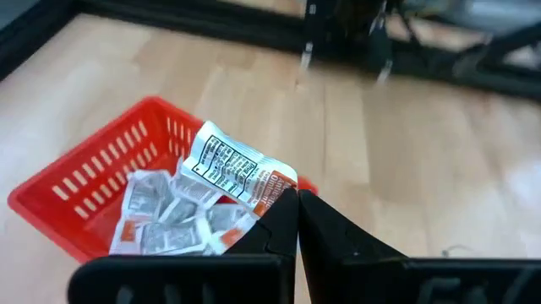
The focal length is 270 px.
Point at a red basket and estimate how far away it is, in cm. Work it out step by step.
Pixel: (66, 201)
Opposite edges: (48, 237), (160, 98)
Size in pixels = sqrt((160 - 48)**2 + (237 - 98)**2) = 179 px
Physical size ~ 11.9 cm
Depth = focal length * physical size / size in pixels = 270 * 11.9 / 179 = 17.9 cm
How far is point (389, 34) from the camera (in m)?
0.418
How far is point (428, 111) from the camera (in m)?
0.356
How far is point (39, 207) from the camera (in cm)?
16.8
